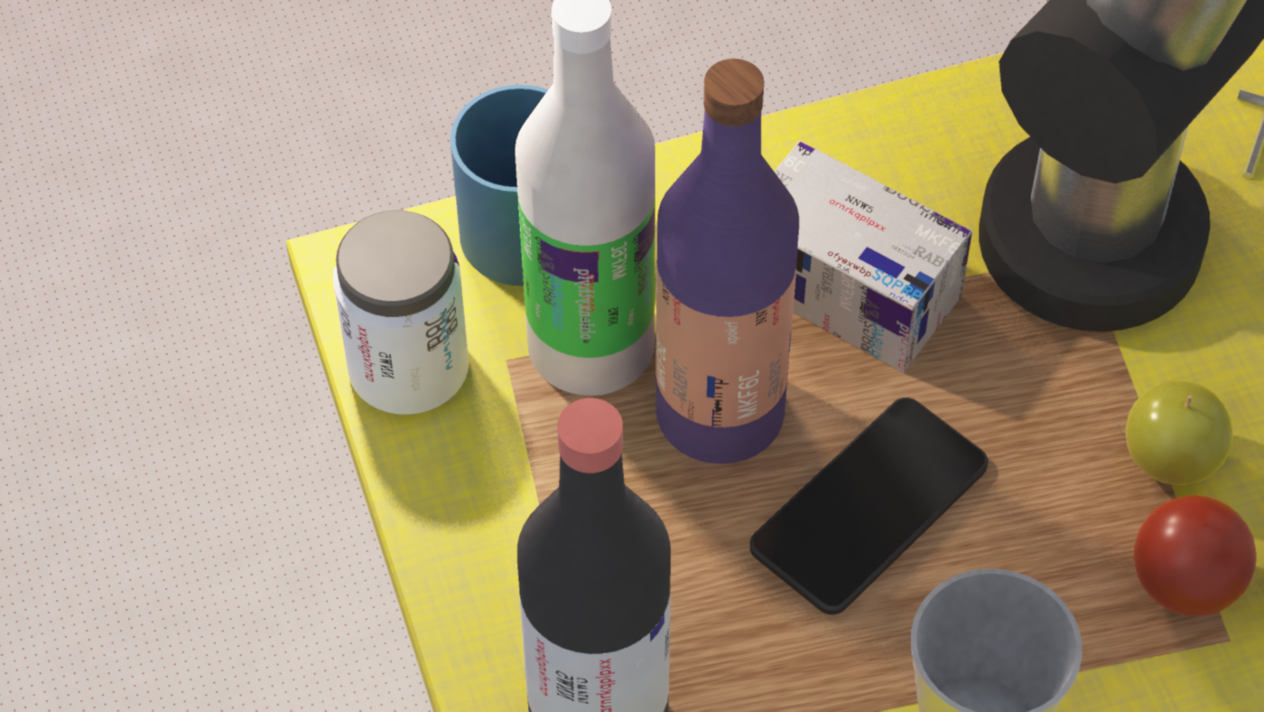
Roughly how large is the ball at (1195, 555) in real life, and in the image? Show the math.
Actual span ≈ 6.5 cm
Edges: (1137, 536), (1252, 574)
Apparent span = √((1252 - 1137)² + (574 - 536)²) = 121 px
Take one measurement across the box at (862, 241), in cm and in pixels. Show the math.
Actual span ≈ 9.3 cm
Edges: (819, 326), (891, 188)
Apparent span = √((891 - 819)² + (326 - 188)²) = 156 px
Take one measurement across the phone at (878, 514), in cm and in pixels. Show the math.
Actual span ≈ 6.8 cm
Edges: (829, 463), (909, 546)
Apparent span = √((909 - 829)² + (546 - 463)²) = 115 px
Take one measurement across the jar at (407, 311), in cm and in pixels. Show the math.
Actual span ≈ 7.0 cm
Edges: (339, 319), (463, 305)
Apparent span = √((463 - 339)² + (319 - 305)²) = 125 px
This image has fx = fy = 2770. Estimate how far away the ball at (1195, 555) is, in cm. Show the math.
Depth = focal length × actual span / apparent span = 2770 × 6.5 / 121 = 148.8 cm
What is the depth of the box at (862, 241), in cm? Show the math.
Depth = focal length × actual span / apparent span = 2770 × 9.3 / 156 = 165.1 cm
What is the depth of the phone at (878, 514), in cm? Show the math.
Depth = focal length × actual span / apparent span = 2770 × 6.8 / 115 = 163.8 cm
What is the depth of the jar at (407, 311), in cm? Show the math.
Depth = focal length × actual span / apparent span = 2770 × 7.0 / 125 = 155.1 cm
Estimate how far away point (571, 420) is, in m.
1.266
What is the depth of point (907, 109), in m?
1.752
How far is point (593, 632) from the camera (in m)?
1.350
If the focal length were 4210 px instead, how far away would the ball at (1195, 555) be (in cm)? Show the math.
Depth = focal length × actual span / apparent span = 4210 × 6.5 / 121 = 226.2 cm
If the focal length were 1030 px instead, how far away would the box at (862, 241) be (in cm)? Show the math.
Depth = focal length × actual span / apparent span = 1030 × 9.3 / 156 = 61.4 cm
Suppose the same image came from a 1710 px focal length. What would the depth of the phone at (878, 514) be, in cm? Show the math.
Depth = focal length × actual span / apparent span = 1710 × 6.8 / 115 = 101.1 cm
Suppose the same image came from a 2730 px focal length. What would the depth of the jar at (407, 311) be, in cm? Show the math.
Depth = focal length × actual span / apparent span = 2730 × 7.0 / 125 = 152.9 cm
